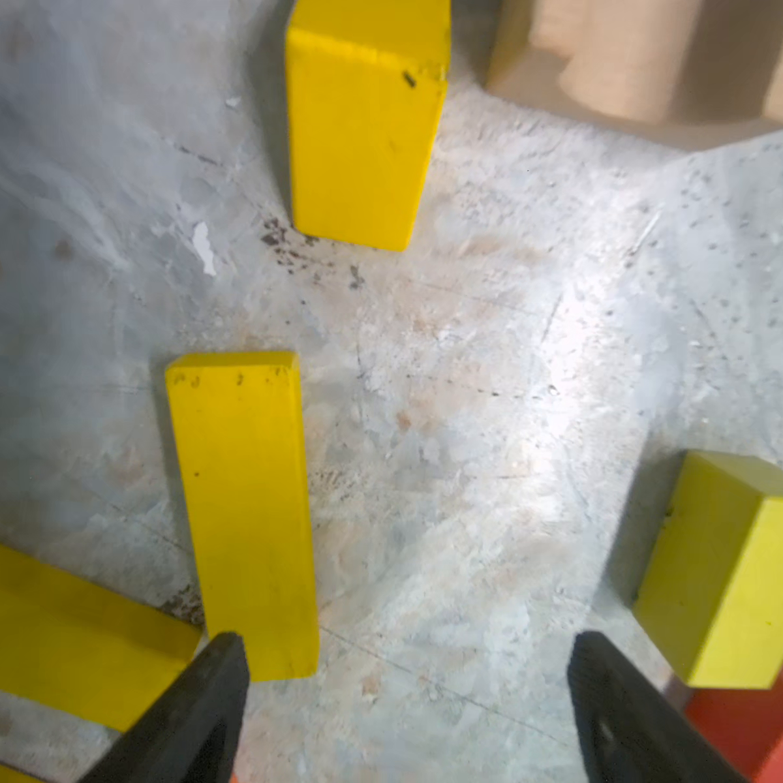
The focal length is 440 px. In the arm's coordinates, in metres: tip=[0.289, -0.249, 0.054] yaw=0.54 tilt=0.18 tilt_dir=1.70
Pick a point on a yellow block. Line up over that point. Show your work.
Yellow block: pixel (752, 531)
Going straight down, the gripper lands at: (398, 522)
Error right in the picture ≈ 0.094 m
Error up in the picture ≈ 0.010 m, after correcting for the viewing angle (in raw pixels, the point is below the landing spot)
Picture right, in the arm's axes = (cos(yaw), sin(yaw)) = (cos(0.54), sin(0.54)) = (0.858, 0.514)
Picture up, in the arm's axes = (-sin(yaw), cos(yaw)) = (-0.514, 0.858)
Move = error right × picture right + error up × picture up = 0.094 × (0.858, 0.514) + 0.010 × (-0.514, 0.858) = (0.076, 0.057) m
Target = tip + move = (0.289, -0.249) + (0.076, 0.057) = (0.365, -0.192) m
Length of the move = √(0.076² + 0.057²) = 0.095 m
Lined up already (within 0.02 m)? 0.095 ≥ 0.02, so no
